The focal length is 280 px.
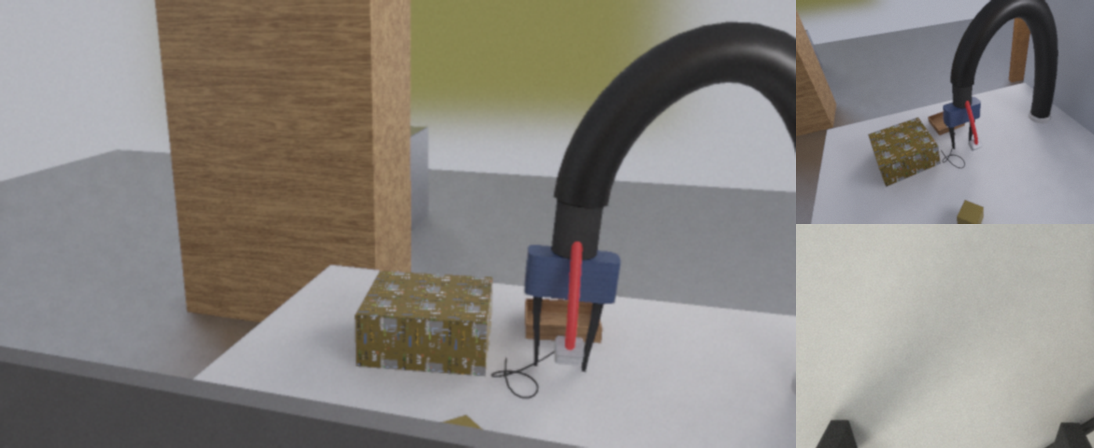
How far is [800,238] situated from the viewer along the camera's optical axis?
0.191 ft

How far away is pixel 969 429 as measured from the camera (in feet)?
0.305

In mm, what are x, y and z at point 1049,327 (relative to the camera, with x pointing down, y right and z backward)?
(-2, 27, -71)

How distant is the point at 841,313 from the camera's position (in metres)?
0.068

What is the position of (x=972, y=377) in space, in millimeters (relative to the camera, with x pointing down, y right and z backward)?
(12, 8, -80)

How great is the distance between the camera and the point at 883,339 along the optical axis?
0.237 ft

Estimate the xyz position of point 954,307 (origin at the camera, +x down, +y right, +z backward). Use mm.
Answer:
(-7, 2, -68)

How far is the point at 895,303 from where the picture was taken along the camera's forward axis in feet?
0.219

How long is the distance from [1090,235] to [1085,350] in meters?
0.031

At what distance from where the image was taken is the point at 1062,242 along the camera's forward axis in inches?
2.35

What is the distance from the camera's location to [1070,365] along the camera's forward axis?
0.258 ft

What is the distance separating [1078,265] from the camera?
0.063 metres

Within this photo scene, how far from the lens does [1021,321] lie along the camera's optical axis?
7.0cm
